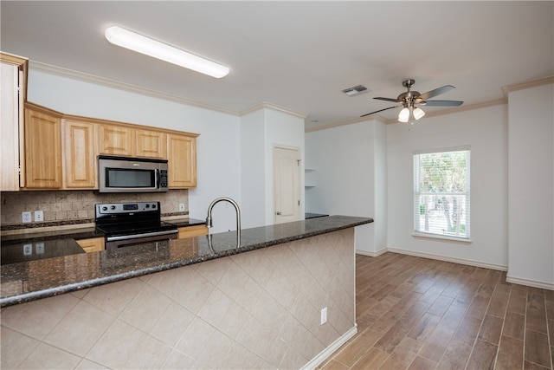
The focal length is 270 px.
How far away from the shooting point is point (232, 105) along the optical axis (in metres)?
4.36

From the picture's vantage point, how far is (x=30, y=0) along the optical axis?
75.9 inches

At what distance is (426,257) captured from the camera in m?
5.12

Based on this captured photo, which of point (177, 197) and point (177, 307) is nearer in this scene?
point (177, 307)

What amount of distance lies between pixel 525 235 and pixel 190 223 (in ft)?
15.0

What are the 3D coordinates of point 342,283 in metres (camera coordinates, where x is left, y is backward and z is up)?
(-0.58, -2.40, -0.88)

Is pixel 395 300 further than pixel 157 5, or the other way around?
pixel 395 300

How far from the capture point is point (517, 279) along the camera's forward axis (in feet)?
12.4

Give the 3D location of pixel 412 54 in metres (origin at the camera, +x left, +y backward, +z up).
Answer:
(-1.40, -2.78, 1.35)

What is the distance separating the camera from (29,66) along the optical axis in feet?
9.23

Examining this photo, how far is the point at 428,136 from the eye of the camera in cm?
507

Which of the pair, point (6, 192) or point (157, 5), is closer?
point (157, 5)

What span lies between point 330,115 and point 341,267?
11.5 ft

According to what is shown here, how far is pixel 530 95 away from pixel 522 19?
2014 millimetres

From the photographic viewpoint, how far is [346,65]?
9.89ft

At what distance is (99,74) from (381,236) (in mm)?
5317

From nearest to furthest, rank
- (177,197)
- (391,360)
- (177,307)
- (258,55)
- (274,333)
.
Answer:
(177,307) < (274,333) < (391,360) < (258,55) < (177,197)

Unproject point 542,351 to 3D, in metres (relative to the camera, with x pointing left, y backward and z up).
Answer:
(-2.27, -2.30, -1.42)

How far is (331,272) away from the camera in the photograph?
7.48 feet

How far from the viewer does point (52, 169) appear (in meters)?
2.74

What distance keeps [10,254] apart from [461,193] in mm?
5972

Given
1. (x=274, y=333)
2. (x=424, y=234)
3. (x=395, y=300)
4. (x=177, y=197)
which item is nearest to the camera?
(x=274, y=333)

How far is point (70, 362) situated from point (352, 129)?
17.9ft
